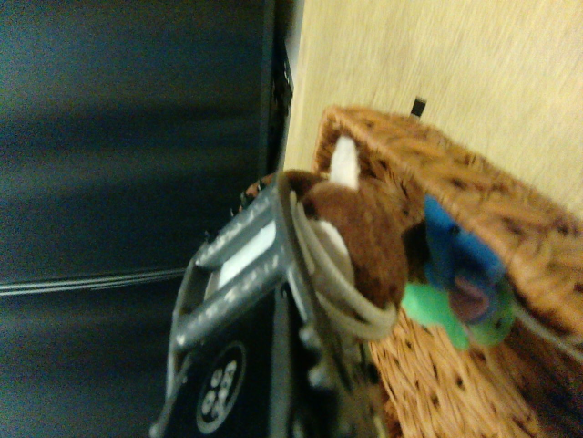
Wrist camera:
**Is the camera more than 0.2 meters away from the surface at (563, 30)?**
no

